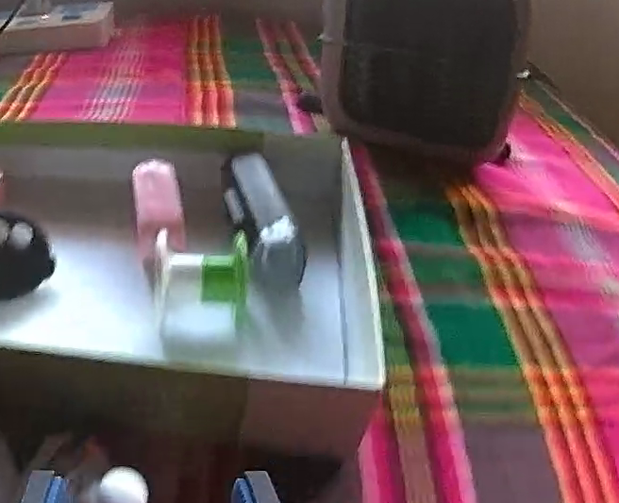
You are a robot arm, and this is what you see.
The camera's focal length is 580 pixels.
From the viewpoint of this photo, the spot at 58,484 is ten centimetres away.
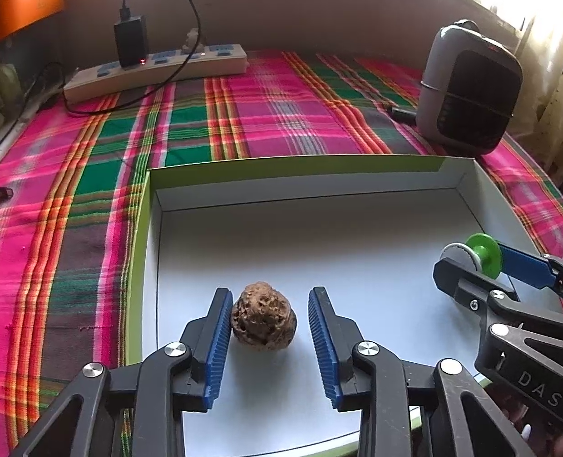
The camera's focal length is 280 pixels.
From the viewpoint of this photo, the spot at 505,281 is sixteen centimetres away.
